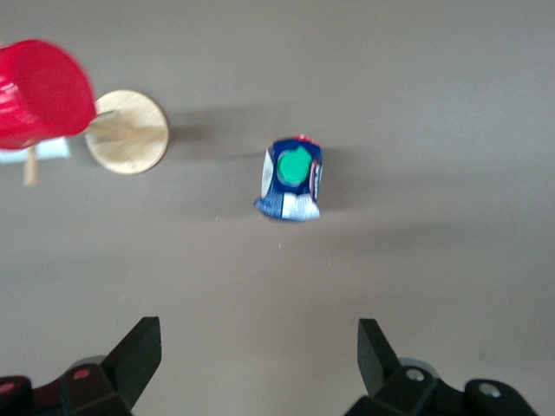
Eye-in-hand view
Input: With pixel x growing to the right, is the gripper's x-coordinate larger or smaller than the wooden mug tree @ (129, 131)'s in the camera image?
Output: larger
Input: Sharing only one half of the picture, left or right, which half would mostly leave out the wooden mug tree @ (129, 131)?
Output: right
